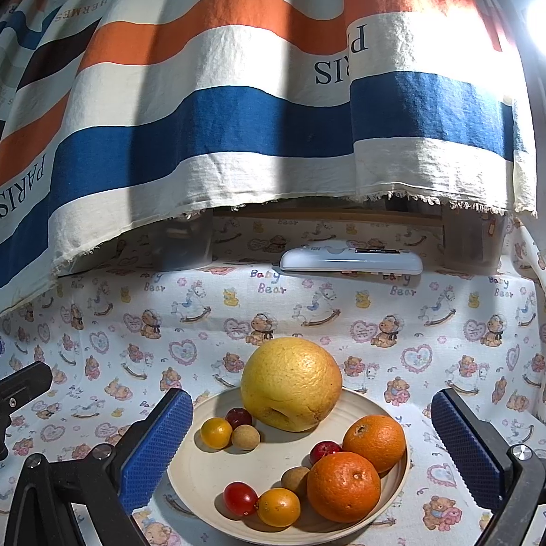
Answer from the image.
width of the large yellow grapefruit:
8.5 centimeters
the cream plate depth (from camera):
18.6 centimeters
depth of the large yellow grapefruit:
22.1 centimeters
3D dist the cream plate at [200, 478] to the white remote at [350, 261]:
23.5 centimeters
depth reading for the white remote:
27.1 centimeters
